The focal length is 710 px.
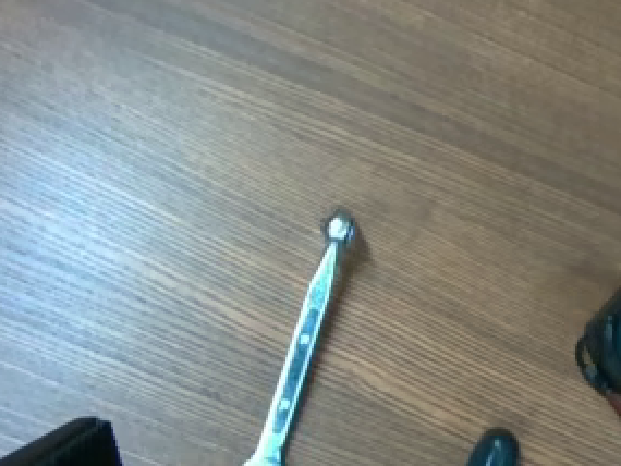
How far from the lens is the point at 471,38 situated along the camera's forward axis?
377 millimetres

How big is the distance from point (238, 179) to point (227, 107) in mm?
37

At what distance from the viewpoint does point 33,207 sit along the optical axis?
0.347 metres

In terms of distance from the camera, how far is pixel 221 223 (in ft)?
1.142

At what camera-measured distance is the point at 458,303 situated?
342 millimetres

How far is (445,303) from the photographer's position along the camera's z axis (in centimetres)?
34.2

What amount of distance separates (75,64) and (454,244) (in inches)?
7.96

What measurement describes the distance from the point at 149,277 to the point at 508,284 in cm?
16.9

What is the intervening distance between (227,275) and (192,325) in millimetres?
27

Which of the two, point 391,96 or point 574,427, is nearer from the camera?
point 574,427

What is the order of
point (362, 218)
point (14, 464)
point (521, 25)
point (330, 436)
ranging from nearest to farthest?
point (14, 464)
point (330, 436)
point (362, 218)
point (521, 25)

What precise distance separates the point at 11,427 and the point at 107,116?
0.142 metres

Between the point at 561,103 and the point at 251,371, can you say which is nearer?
the point at 251,371

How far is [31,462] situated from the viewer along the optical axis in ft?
0.284

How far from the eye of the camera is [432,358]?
335 millimetres

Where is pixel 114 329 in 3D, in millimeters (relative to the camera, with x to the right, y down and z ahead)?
(-83, 42, 335)

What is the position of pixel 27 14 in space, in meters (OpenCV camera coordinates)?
(-0.133, -0.106, 0.370)

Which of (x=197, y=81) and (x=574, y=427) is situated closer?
(x=574, y=427)

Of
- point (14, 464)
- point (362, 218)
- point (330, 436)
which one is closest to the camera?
point (14, 464)

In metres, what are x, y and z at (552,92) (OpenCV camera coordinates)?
(0.133, -0.078, 0.371)

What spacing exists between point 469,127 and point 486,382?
131mm

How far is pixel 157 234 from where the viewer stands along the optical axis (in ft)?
1.135

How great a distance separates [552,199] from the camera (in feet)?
1.170
